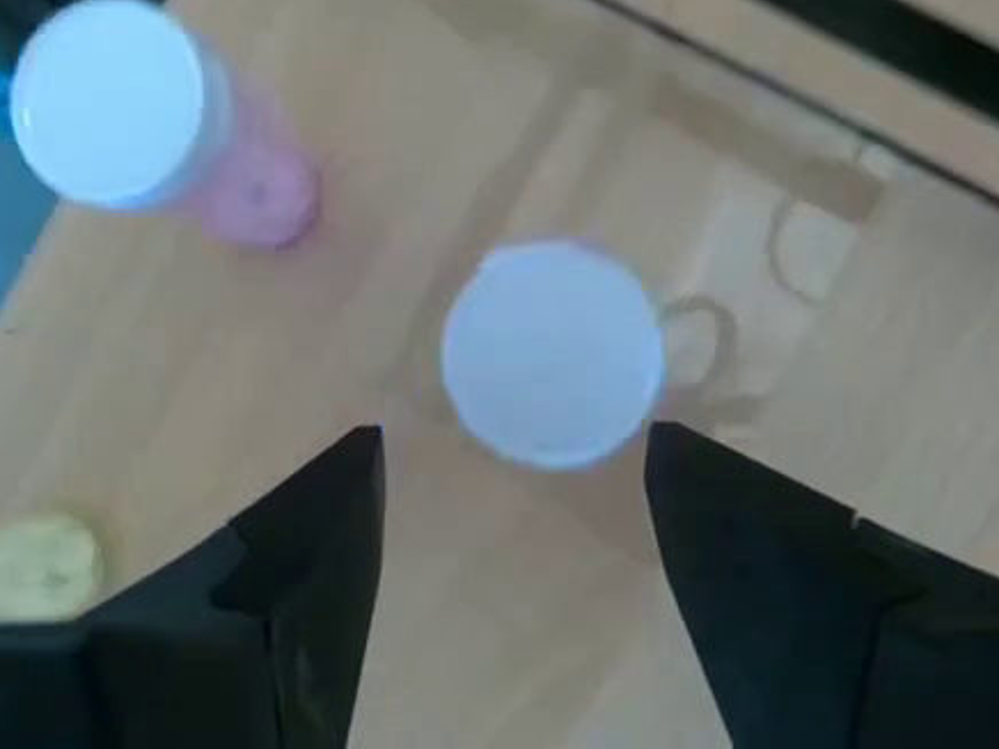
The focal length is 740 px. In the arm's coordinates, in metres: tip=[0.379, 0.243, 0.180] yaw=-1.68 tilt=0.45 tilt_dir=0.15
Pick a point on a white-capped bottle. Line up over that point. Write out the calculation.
White-capped bottle: at (553, 356)
Going straight down, the gripper lands at: (526, 453)
Gap right in the image ≈ 0.005 m
Gap up in the image ≈ 0.014 m
Image right, in the arm's axes = (cos(yaw), sin(yaw)) = (cos(-1.68), sin(-1.68)) = (-0.109, -0.994)
Image up, in the arm's axes = (-sin(yaw), cos(yaw)) = (0.994, -0.109)
Move = gap right × image right + gap up × image up = 0.005 × (-0.109, -0.994) + 0.014 × (0.994, -0.109) = (0.013, -0.006) m
Goal = tip + move = (0.379, 0.243) + (0.013, -0.006) = (0.392, 0.237) m
Distance to move = √(0.013² + (-0.006)²) = 0.014 m
Lined up before moving (within 0.02 m)? 0.014 < 0.02, so yes
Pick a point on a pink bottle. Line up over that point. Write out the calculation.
Pink bottle: at (129, 111)
Going straight down, the gripper lands at: (526, 453)
Gap right in the image ≈ -0.048 m
Gap up in the image ≈ 0.044 m
Image right, in the arm's axes = (cos(yaw), sin(yaw)) = (cos(-1.68), sin(-1.68)) = (-0.109, -0.994)
Image up, in the arm's axes = (-sin(yaw), cos(yaw)) = (0.994, -0.109)
Move = gap right × image right + gap up × image up = -0.048 × (-0.109, -0.994) + 0.044 × (0.994, -0.109) = (0.049, 0.043) m
Goal = tip + move = (0.379, 0.243) + (0.049, 0.043) = (0.428, 0.286) m
Distance to move = √(0.049² + 0.043²) = 0.065 m
Lined up before moving (within 0.02 m)? 0.065 ≥ 0.02, so no
